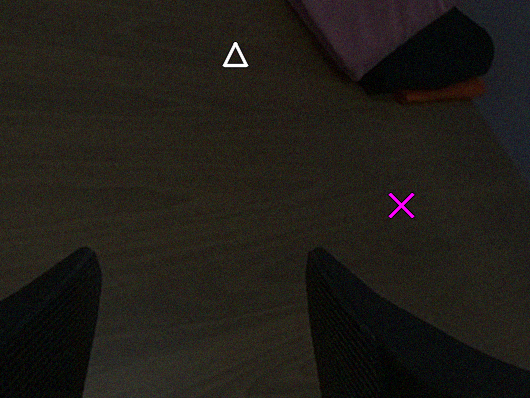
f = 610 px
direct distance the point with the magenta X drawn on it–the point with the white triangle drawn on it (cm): 20.9
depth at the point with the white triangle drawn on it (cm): 53.8
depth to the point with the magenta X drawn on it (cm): 57.9
